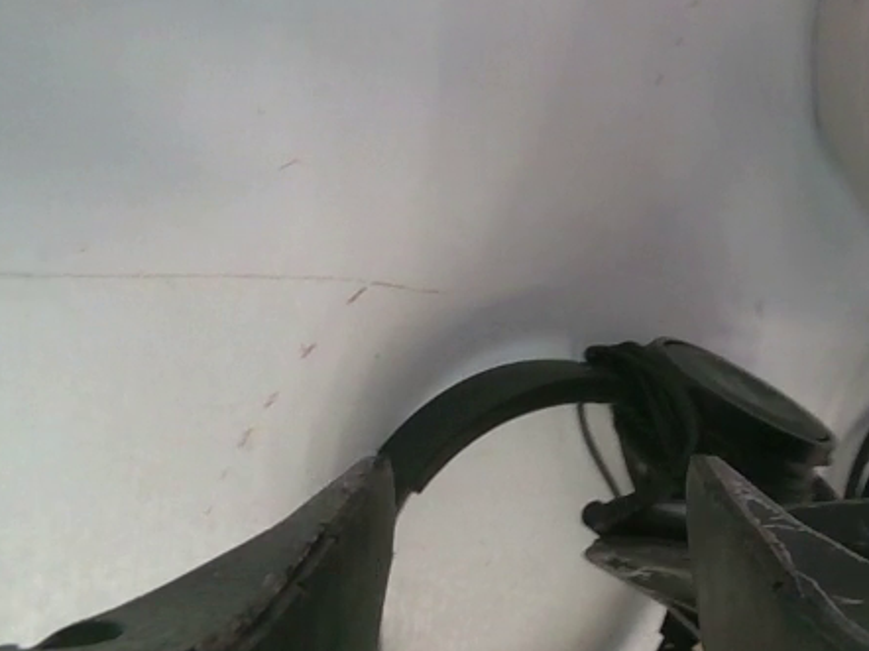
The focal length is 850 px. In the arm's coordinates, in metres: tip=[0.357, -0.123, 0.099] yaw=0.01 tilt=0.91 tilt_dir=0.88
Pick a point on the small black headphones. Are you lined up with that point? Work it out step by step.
Small black headphones: pixel (691, 404)
Where the gripper would land if it went straight down: (311, 375)
Error right in the picture ≈ 0.097 m
Error up in the picture ≈ -0.016 m
Picture right, in the arm's axes = (cos(yaw), sin(yaw)) = (cos(0.01), sin(0.01)) = (1.000, 0.010)
Picture up, in the arm's axes = (-sin(yaw), cos(yaw)) = (-0.010, 1.000)
Move = error right × picture right + error up × picture up = 0.097 × (1.000, 0.010) + (-0.016) × (-0.010, 1.000) = (0.097, -0.015) m
New position = tip + move = (0.357, -0.123) + (0.097, -0.015) = (0.454, -0.138) m
Distance to move = √(0.097² + (-0.015)²) = 0.098 m
Lined up (within 0.02 m)? 0.098 ≥ 0.02, so no
